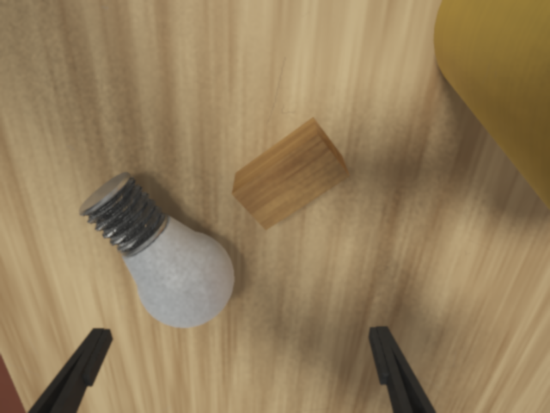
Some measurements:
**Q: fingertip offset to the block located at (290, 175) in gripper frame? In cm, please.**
1.5 cm to the right, 1.2 cm up and 7.1 cm forward, relative to the hand.

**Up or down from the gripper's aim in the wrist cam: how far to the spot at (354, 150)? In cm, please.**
I'd say 1.5 cm up.

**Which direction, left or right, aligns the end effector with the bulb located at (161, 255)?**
From what I can see, left.

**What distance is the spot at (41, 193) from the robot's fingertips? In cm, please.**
The gap is 13.4 cm.

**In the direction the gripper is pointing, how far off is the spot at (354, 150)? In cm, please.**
Still 9.1 cm.

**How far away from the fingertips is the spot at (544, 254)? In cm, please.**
It's 17.8 cm.

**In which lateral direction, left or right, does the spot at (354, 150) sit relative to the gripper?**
Should be right.

